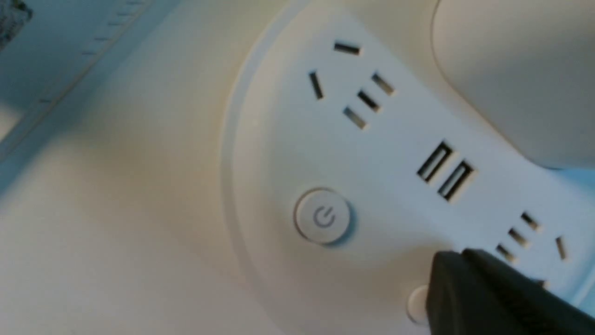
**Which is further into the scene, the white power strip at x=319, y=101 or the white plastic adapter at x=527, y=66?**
The white power strip

